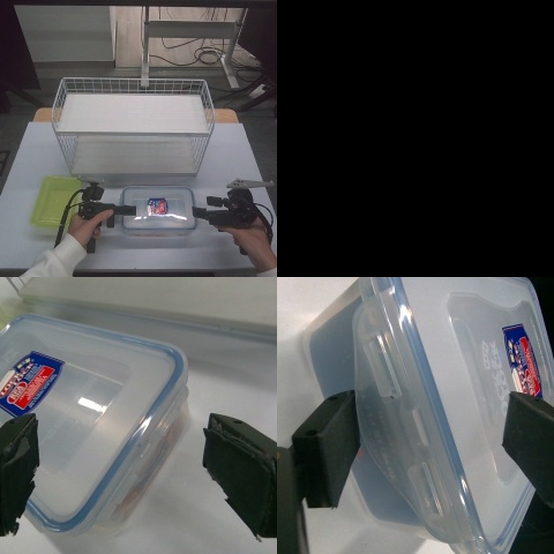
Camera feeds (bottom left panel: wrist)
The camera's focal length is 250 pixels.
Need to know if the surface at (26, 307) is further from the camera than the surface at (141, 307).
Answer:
yes
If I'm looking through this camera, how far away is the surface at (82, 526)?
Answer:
~11.8 centimetres
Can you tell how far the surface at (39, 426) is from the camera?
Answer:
~14.8 centimetres
